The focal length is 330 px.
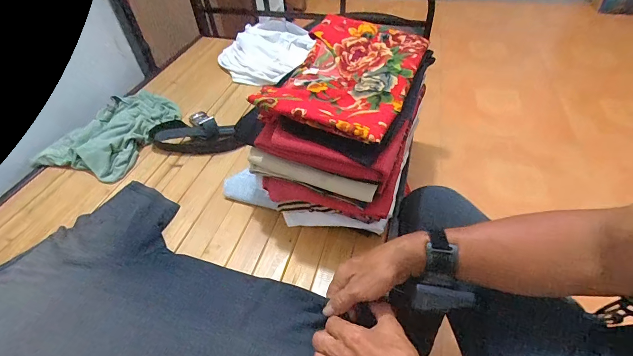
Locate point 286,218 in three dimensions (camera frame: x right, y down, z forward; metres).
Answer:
(-0.054, 0.073, 0.590)

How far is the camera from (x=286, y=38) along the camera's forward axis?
103.2 centimetres

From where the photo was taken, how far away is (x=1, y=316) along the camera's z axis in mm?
499

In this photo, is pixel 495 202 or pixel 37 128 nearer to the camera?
pixel 37 128

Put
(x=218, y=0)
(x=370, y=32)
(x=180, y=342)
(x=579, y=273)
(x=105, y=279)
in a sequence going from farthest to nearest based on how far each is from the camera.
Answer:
(x=218, y=0)
(x=370, y=32)
(x=105, y=279)
(x=180, y=342)
(x=579, y=273)

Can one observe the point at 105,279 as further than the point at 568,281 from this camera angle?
Yes

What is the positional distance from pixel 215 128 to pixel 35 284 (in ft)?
1.434

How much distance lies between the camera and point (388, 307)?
0.429 meters

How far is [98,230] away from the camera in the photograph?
600 mm

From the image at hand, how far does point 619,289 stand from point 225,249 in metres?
0.525

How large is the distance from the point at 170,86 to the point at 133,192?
1.407ft

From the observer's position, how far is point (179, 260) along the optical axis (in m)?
0.555

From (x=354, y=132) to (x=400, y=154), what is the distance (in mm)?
137

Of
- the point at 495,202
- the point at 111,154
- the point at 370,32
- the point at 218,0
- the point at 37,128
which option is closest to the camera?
the point at 370,32

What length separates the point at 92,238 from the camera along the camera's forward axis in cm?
58.8

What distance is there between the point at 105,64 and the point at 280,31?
1.736ft

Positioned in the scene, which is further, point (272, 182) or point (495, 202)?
point (495, 202)

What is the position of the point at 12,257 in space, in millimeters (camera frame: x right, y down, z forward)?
(-529, 138, 572)

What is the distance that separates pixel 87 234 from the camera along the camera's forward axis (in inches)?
23.46

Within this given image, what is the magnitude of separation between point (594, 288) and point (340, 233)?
340mm

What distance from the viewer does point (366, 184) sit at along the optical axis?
0.475m

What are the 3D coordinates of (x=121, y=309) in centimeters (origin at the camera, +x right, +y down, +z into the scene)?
(-29.7, 20.0, 50.0)

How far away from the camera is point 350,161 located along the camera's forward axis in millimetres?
446
